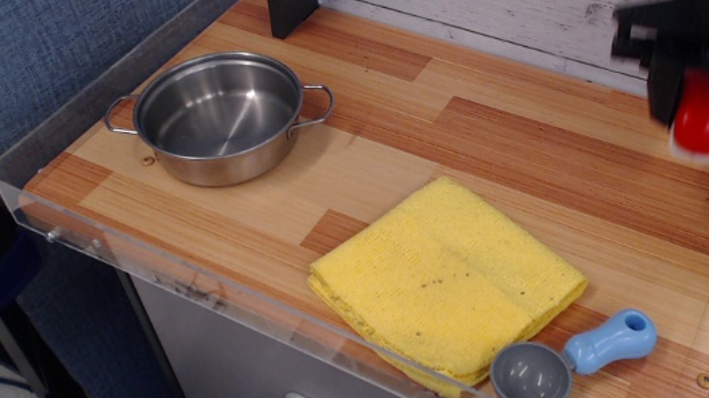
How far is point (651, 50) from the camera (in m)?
0.397
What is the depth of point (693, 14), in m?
0.383
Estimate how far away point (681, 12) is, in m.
0.385
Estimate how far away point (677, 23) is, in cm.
38.1
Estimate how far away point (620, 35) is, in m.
0.400
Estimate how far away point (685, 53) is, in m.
0.394
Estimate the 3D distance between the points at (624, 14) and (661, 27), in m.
0.019
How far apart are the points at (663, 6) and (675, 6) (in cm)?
0.6
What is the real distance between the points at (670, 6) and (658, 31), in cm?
1.7
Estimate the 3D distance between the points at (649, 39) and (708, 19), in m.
0.041
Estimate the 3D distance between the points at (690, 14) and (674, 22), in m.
0.009
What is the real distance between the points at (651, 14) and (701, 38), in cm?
2.7
